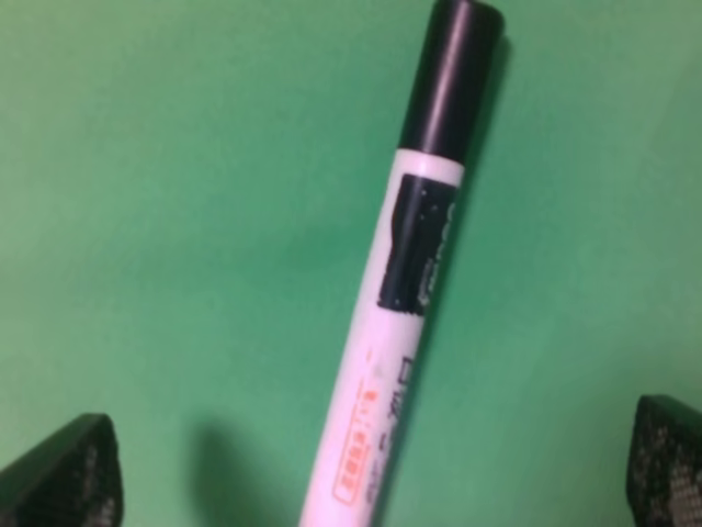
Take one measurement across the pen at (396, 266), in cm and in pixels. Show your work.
Real size ≈ 1.5 cm
Opposite edges: (369, 259), (436, 276)
Apparent size = √((436 − 369)² + (276 − 259)²) = 69 px
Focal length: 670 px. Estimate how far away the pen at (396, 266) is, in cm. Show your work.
Depth = focal length × real size ÷ apparent size = 670 × 1.5 ÷ 69 = 14.6 cm
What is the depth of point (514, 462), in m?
0.154
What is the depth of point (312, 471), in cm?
15.3
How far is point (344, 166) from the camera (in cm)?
14.9
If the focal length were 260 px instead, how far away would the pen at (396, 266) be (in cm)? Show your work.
Depth = focal length × real size ÷ apparent size = 260 × 1.5 ÷ 69 = 5.7 cm
